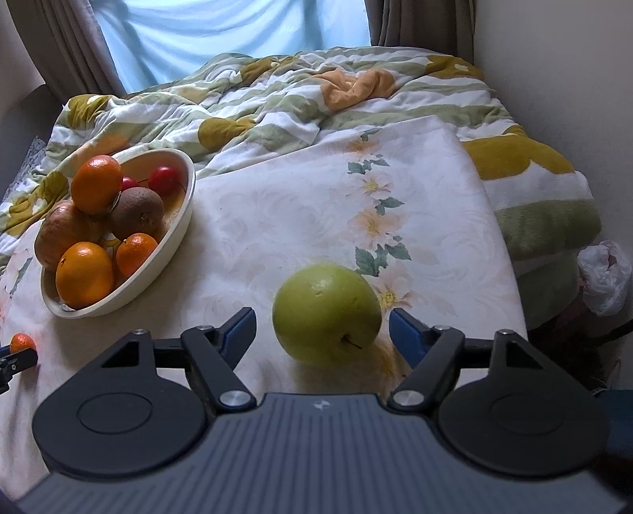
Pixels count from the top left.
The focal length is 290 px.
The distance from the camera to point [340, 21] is 107.3 centimetres.
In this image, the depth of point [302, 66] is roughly 83.9 centimetres.
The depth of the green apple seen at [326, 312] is 11.2 centimetres.
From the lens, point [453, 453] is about 3.9 centimetres away.
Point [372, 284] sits 18.0 centimetres from the camera.
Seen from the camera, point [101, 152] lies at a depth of 71.1 centimetres.
